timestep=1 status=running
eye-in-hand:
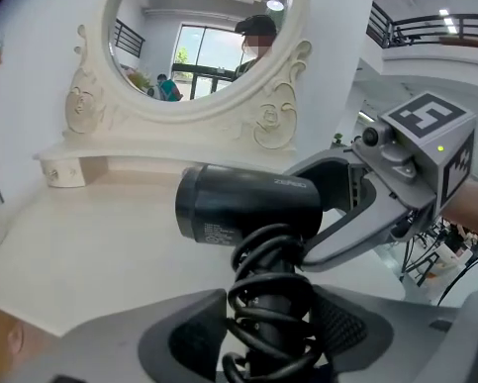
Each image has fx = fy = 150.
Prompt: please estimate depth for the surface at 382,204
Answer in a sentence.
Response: The estimated depth of the surface at 382,204 from the camera is 0.078 m.

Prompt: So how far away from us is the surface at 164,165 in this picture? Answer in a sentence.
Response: Relative to the camera, the surface at 164,165 sits at a depth of 0.376 m.

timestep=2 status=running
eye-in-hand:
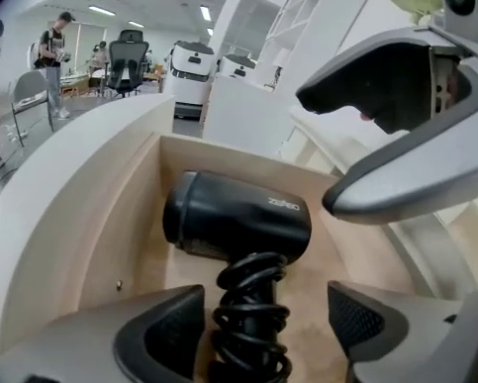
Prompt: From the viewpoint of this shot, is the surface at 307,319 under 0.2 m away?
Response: Yes.

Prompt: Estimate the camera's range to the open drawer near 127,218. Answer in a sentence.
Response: The estimated depth of the open drawer near 127,218 from the camera is 0.095 m.

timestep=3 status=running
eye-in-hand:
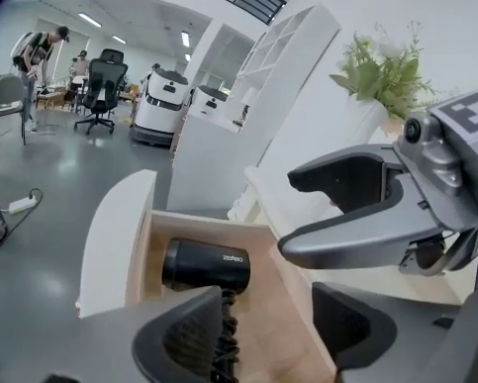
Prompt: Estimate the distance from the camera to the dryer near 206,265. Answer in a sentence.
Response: The camera sees the dryer near 206,265 at a depth of 0.182 m.

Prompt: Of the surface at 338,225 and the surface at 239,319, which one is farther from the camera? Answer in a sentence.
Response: Of the surface at 239,319 and the surface at 338,225, the one with the larger depth is the surface at 239,319.

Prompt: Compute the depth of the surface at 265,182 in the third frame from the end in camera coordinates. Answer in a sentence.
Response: From the look of it, the surface at 265,182 in the third frame from the end is 0.117 m from the camera.

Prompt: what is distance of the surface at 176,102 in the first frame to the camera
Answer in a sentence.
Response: The range from the camera to the surface at 176,102 in the first frame is 0.329 m.

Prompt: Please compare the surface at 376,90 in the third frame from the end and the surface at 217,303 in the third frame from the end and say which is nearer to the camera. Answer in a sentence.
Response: Of the surface at 217,303 in the third frame from the end and the surface at 376,90 in the third frame from the end, the one nearer the lens is the surface at 217,303 in the third frame from the end.

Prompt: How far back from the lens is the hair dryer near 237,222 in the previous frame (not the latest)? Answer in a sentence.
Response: From where the picture was taken, the hair dryer near 237,222 in the previous frame (not the latest) is about 0.106 m away.

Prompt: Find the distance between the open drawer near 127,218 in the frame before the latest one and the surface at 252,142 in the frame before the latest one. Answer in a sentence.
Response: The vector from the open drawer near 127,218 in the frame before the latest one to the surface at 252,142 in the frame before the latest one has a length of 1.022 m.

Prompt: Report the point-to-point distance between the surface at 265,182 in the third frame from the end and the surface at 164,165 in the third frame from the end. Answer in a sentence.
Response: A string stretched from the surface at 265,182 in the third frame from the end to the surface at 164,165 in the third frame from the end would measure 0.340 m.

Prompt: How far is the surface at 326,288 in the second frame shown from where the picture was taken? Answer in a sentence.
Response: The surface at 326,288 in the second frame shown sits 0.131 m from the camera.

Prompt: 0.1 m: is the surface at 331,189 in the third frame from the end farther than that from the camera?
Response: Yes.

